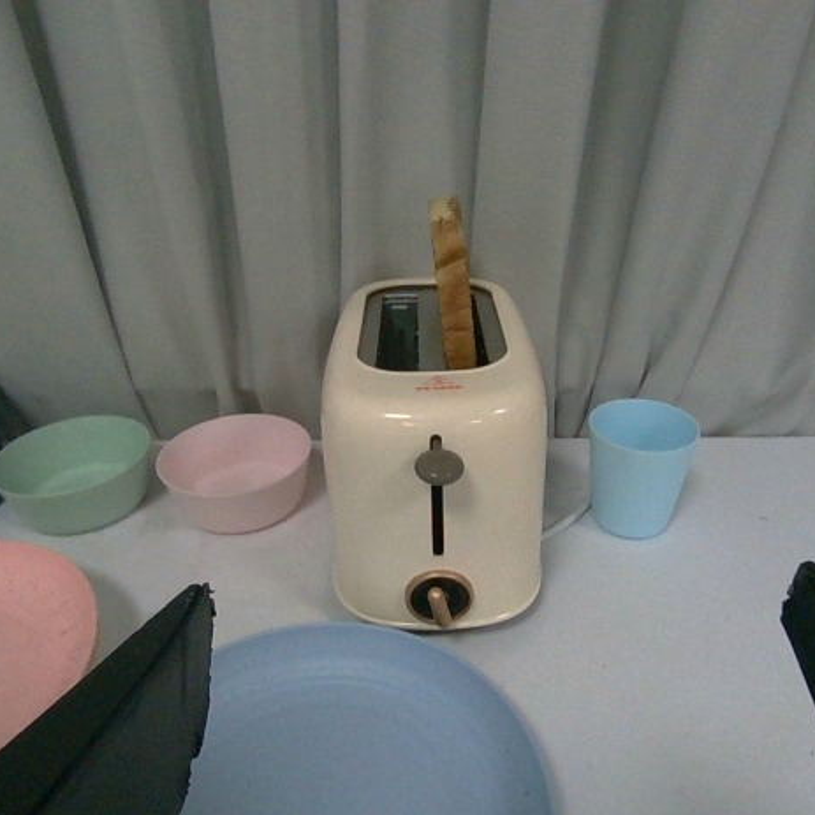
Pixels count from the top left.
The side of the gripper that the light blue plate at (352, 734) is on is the left.
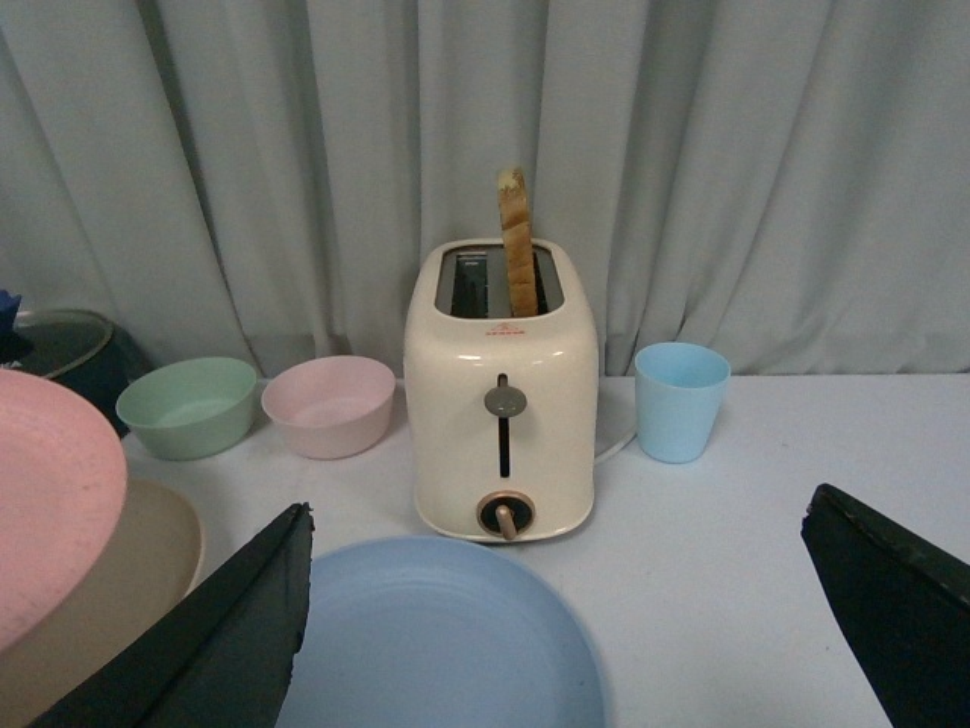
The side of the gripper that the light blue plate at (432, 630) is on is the left.
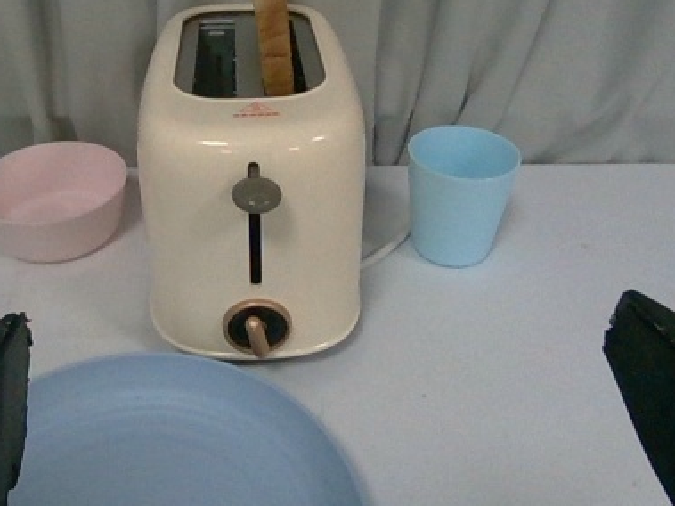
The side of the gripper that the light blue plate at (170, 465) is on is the left.
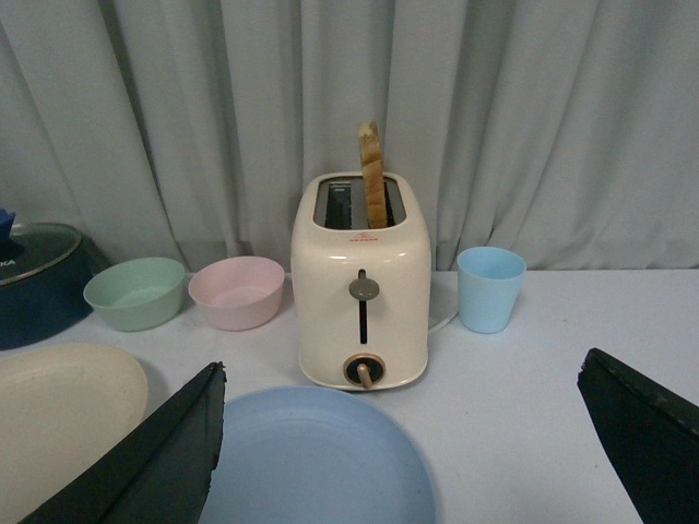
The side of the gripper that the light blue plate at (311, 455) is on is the left.
